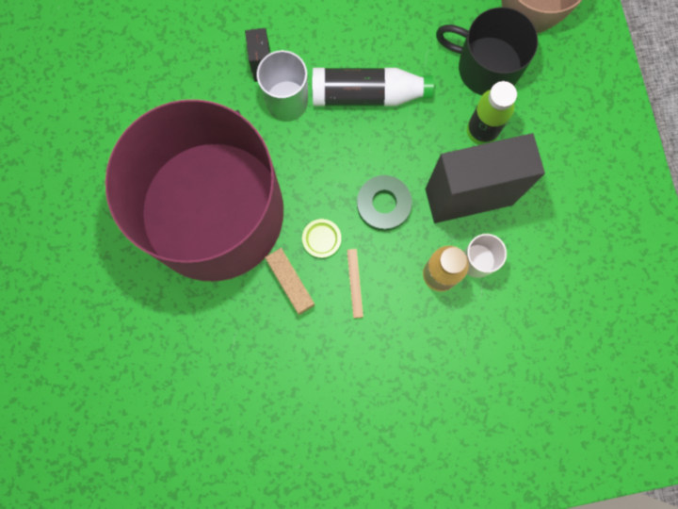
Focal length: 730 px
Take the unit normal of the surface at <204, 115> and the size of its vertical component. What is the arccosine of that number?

90°

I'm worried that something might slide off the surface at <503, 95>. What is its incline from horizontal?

0°

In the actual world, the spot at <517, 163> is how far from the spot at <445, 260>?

5.3 in

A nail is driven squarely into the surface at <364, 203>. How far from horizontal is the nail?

90°

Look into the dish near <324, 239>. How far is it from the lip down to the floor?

0.3 in

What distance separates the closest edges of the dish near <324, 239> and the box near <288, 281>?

1.1 in

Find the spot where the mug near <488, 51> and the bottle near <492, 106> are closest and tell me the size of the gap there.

0.9 in

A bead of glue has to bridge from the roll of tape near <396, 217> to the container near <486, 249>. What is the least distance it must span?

3.3 in

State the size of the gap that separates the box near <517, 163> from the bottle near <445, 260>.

1.7 in

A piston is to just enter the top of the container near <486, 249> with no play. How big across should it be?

1.8 in

